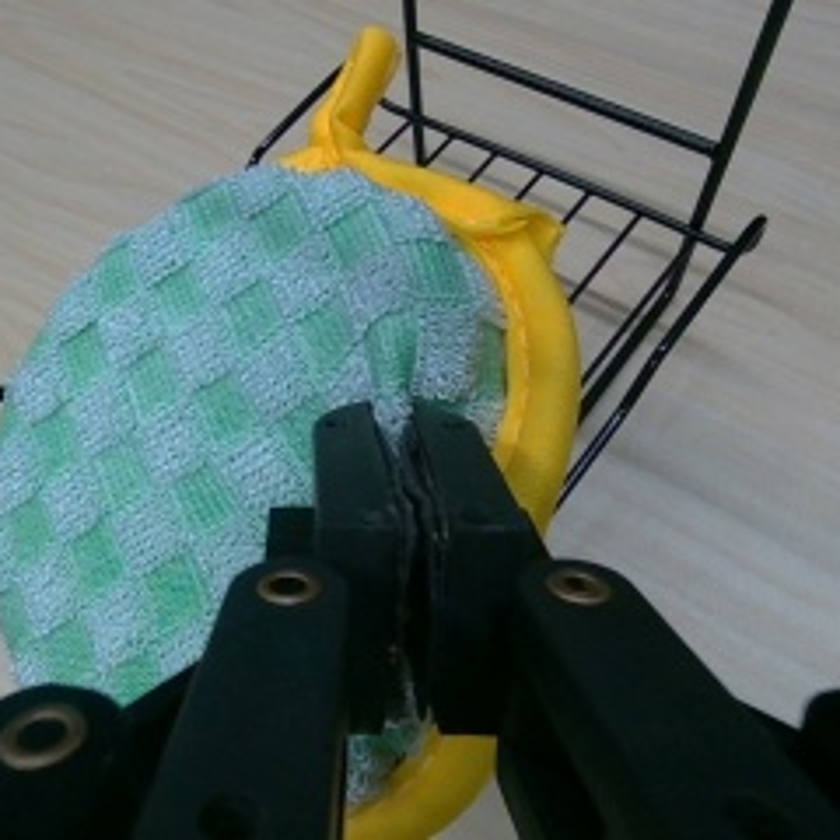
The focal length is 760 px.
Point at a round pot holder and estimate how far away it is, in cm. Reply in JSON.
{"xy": [341, 281], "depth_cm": 12.1}
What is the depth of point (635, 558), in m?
0.22
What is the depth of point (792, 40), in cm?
30.3
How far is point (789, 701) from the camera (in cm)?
19.5
